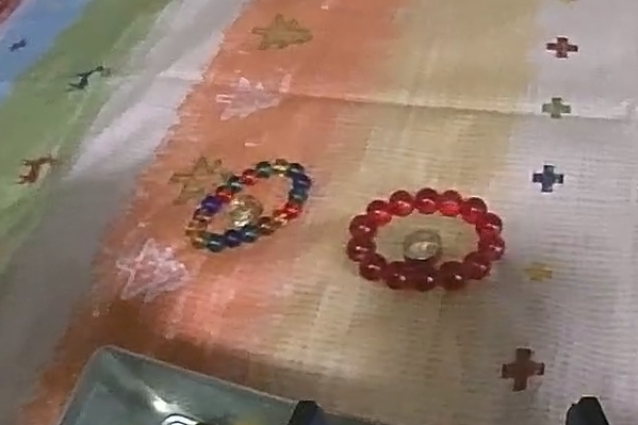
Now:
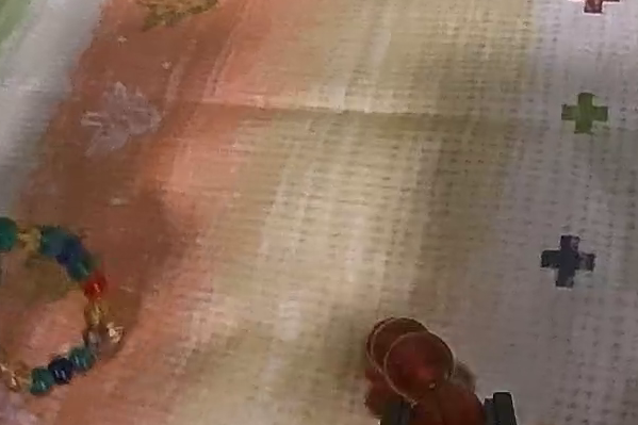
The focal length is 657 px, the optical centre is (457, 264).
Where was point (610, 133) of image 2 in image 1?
[571, 119]
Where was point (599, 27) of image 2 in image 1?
[565, 64]
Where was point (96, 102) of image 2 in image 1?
[225, 88]
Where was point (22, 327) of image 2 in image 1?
[171, 215]
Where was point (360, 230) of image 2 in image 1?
[422, 163]
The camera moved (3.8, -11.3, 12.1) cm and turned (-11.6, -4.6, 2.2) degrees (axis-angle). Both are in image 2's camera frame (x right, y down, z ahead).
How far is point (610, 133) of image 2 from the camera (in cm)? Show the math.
Match in image 1: (571, 119)
Lens distortion: small
With the camera's turn undone = (571, 119) rotated by (11.6, 4.6, -2.2) degrees = (628, -39)
Shift in y = -39 − 133 = -172 px
Pixels from centre = -39 − 264 = -303 px
Depth = (focal length × move down − pixels from centre × move ahead) ÷ shift = (657 × (-11.3) − (-303) × 12.1) ÷ (-172) = (-7424.1 − (-3666.3)) ÷ (-172) = -3757.8 ÷ (-172) = 21.8 cm
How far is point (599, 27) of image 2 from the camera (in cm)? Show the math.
Match in image 1: (565, 64)
Lens distortion: too large to triangulate
Depth by eye ≈ 23.2 cm
